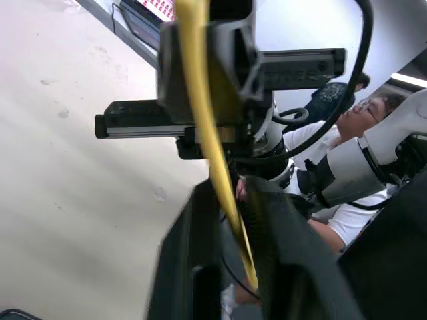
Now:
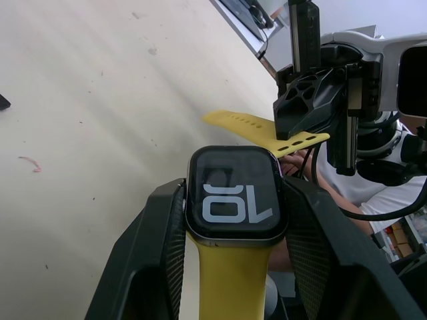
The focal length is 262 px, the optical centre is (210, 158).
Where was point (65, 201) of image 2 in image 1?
out of view
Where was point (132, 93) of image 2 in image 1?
[35, 161]
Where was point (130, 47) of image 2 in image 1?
[36, 114]
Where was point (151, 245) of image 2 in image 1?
on the gripper
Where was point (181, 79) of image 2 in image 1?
hidden
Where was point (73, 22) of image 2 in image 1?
out of view
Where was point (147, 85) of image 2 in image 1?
[55, 150]
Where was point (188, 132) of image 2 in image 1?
[102, 188]
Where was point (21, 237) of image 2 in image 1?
out of view
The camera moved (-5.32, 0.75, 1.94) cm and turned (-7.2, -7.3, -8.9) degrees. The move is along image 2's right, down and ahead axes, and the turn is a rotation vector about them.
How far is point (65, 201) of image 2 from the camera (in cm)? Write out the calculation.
In image 1: out of view, so can't triangulate
Estimated depth ≈ 13.6 cm
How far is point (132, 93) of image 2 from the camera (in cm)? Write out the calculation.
In image 1: (35, 161)
Lens distortion: small
Without the rotation = (35, 161) rotated by (7.2, 7.3, 8.9) degrees = (82, 106)
Disparity in x = 82 - 132 = -50 px
Pixels from centre = 82 - 210 = -128 px
Depth = (focal length * move right - pixels from centre * move ahead) / disparity = (262 * (-5.32) - (-128) * 1.94) / (-50) = (-1393.84 - (-248.32)) / (-50) = -1145.52 / (-50) = 22.9 cm
